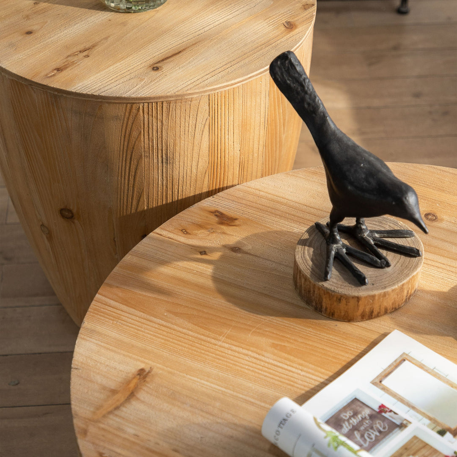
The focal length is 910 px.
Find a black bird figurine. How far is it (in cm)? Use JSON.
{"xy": [348, 178], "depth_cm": 76.4}
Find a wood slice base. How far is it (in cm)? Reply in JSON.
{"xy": [346, 285], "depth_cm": 79.8}
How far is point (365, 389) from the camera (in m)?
0.76
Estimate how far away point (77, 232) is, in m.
1.03
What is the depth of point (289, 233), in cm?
89.6
